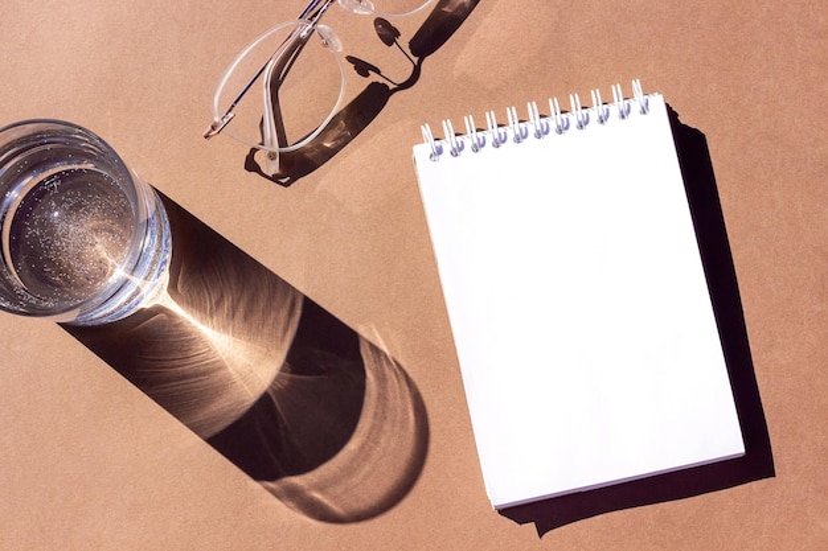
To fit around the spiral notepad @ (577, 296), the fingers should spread 99 millimetres.
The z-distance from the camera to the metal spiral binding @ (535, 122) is 464 millimetres.
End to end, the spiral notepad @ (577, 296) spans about 151 millimetres.
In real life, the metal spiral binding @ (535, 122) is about 87 millimetres long.
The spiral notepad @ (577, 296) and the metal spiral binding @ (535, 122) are 70 millimetres apart.
